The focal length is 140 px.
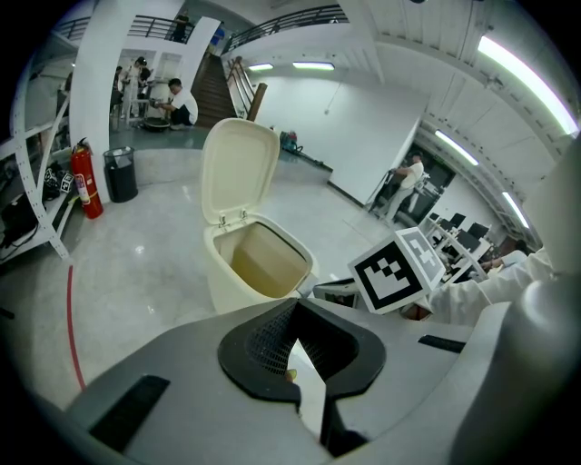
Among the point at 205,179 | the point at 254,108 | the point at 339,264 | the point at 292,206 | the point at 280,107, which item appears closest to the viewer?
the point at 205,179

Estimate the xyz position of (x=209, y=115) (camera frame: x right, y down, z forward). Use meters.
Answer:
(-1.756, -2.418, 2.081)

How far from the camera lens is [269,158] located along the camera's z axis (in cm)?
31.1

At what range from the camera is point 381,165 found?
7.850 ft

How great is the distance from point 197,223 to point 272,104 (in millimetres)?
4700

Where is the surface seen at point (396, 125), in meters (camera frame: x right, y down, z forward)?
(2.056, -2.130, 1.956)

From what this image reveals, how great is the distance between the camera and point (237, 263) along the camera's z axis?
0.489m

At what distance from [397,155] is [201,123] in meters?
3.905

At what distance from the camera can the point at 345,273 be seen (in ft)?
3.134

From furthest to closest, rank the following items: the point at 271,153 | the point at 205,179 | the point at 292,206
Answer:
1. the point at 292,206
2. the point at 271,153
3. the point at 205,179

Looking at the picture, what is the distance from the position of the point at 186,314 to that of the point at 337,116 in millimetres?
3947

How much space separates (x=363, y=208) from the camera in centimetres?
284.1

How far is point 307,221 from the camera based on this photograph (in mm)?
1341

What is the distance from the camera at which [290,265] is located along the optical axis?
0.417 metres

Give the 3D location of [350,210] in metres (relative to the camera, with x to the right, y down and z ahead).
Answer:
(1.001, -0.378, 2.289)

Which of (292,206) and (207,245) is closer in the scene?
(207,245)

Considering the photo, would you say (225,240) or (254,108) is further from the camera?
(254,108)

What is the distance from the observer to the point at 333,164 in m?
2.959

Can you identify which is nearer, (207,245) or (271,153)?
(207,245)

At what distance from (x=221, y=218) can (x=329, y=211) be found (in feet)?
5.457

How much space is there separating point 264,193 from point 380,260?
1.089ft

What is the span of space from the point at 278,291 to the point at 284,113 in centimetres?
459.9

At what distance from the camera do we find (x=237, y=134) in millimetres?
213
